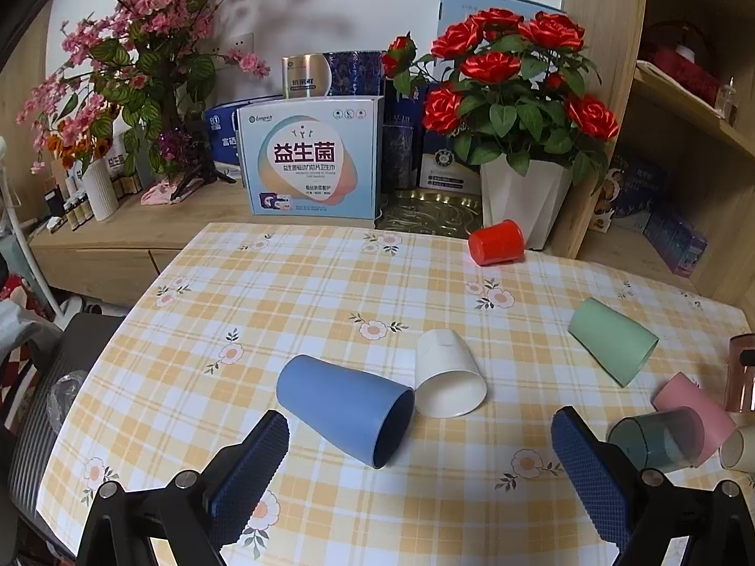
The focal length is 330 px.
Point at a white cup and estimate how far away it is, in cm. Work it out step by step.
Location: (451, 386)
Edge pixels: (451, 329), (451, 417)
Apparent size = 417 - 329 = 88 px
Actual size ≈ 8.1 cm
Depth = focal length · actual size / apparent size = 330 · 8.1 / 88 = 30.4 cm
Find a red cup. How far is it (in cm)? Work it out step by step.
Location: (498, 243)
Edge pixels: (491, 226), (501, 262)
Apparent size = √((501 - 491)² + (262 - 226)²) = 37 px
Actual size ≈ 5.4 cm
Depth = focal length · actual size / apparent size = 330 · 5.4 / 37 = 48.2 cm
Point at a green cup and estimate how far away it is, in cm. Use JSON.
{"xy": [619, 341], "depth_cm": 30.9}
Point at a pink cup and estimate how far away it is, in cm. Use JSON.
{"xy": [680, 391], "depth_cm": 27.2}
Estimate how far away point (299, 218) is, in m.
0.58
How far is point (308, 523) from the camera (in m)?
0.21
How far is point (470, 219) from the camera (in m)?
0.63
